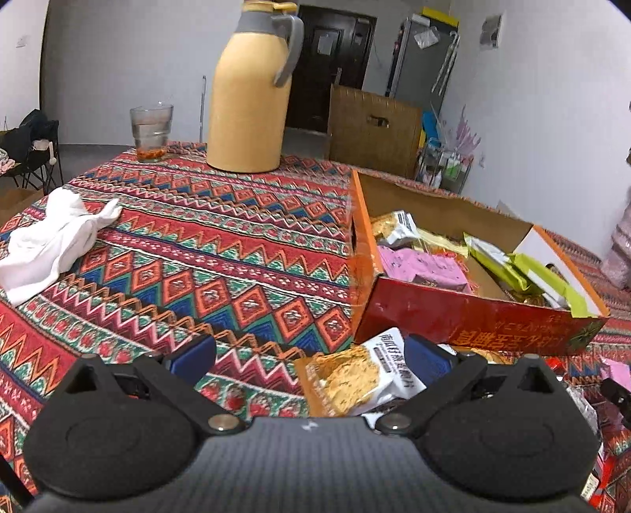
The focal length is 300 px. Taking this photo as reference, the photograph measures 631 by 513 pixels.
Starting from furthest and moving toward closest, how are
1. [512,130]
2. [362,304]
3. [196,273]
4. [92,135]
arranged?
[92,135], [512,130], [196,273], [362,304]

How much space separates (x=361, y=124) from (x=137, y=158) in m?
0.805

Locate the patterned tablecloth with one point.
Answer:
(197, 245)

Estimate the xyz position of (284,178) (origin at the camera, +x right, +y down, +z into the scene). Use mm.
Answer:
(-45, -144, 489)

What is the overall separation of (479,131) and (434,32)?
1.349m

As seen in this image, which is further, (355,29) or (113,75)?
(355,29)

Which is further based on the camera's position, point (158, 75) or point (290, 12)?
point (158, 75)

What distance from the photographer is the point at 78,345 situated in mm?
168

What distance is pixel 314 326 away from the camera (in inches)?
9.35

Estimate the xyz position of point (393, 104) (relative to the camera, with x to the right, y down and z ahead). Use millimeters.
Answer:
(324, -627, 1011)

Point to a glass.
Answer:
(151, 130)

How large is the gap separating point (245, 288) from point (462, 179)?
2048 millimetres

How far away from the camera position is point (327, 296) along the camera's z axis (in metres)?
0.269

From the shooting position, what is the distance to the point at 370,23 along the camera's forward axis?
3.276m

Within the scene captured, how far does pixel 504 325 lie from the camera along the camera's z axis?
0.679 feet

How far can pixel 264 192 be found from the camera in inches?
16.93

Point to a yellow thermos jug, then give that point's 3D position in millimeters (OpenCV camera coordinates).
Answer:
(249, 99), at (-98, -261, 410)

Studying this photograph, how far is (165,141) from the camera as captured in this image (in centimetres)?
47.8

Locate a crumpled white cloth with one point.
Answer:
(51, 241)

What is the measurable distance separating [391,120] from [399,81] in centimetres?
190.8

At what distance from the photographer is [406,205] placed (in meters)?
0.390
